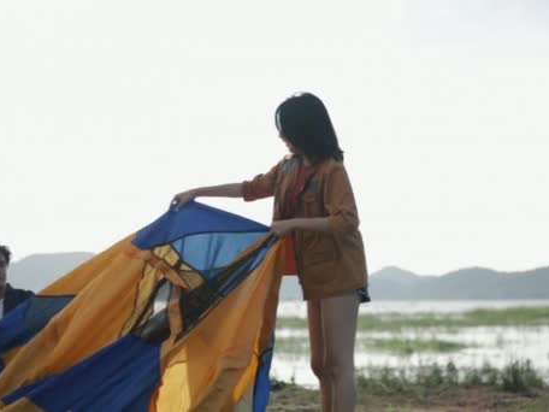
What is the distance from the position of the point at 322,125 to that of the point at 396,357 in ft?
41.9

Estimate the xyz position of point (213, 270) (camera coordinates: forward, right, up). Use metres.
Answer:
(4.72, -0.32, -0.34)

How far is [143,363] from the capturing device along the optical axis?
15.1 ft

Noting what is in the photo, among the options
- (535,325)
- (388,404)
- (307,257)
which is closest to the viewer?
(307,257)

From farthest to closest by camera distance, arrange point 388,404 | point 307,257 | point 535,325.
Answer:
1. point 535,325
2. point 388,404
3. point 307,257

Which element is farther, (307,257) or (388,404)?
(388,404)

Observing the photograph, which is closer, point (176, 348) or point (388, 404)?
point (176, 348)

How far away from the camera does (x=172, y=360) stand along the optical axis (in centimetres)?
454

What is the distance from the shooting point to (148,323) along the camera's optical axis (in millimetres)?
4756

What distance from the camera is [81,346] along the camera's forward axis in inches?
188

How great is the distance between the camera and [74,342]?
475 cm

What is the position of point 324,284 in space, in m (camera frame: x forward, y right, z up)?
(4.43, 0.25, -0.40)

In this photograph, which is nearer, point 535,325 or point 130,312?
point 130,312

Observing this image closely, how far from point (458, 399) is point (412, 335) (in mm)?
16782

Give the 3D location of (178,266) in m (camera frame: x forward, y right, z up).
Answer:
(4.78, -0.52, -0.33)

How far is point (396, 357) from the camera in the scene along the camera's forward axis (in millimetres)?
16587

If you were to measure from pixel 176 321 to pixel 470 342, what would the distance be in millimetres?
18411

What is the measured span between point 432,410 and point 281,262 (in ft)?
13.0

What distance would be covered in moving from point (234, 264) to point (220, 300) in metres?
0.21

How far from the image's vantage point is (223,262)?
15.5 ft

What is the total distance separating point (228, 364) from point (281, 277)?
624mm

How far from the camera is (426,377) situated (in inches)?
399

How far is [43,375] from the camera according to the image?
4.75m
